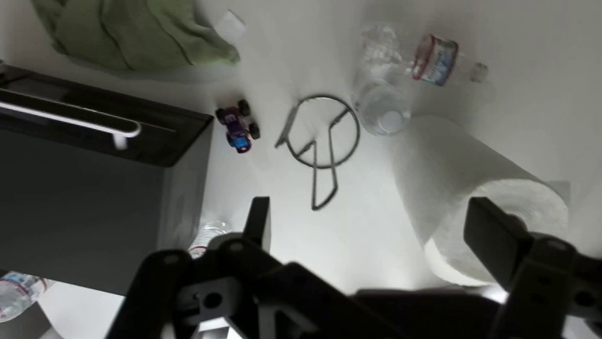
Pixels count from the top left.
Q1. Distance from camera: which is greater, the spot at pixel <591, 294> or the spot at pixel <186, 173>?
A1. the spot at pixel <186, 173>

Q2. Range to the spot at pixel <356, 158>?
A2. 62.7 centimeters

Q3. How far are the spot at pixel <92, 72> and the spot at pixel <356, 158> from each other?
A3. 45.9 centimeters

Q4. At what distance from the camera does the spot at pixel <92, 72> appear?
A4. 59.4 centimeters

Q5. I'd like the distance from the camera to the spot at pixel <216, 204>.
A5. 67.0 centimeters

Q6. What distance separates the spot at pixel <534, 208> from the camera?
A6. 34.0 centimeters

